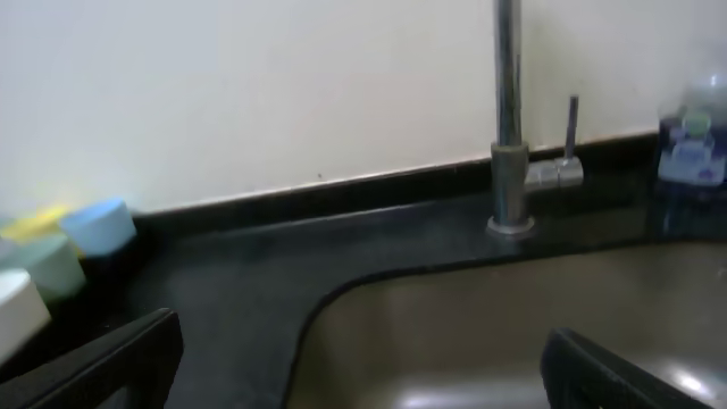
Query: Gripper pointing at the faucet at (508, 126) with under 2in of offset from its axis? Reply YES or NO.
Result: NO
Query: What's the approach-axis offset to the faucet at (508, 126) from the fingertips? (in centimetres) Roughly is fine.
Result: around 25cm
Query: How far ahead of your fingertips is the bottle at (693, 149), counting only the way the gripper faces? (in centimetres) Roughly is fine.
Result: around 26cm
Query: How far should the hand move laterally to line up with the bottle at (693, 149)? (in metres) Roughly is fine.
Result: 0.28m right
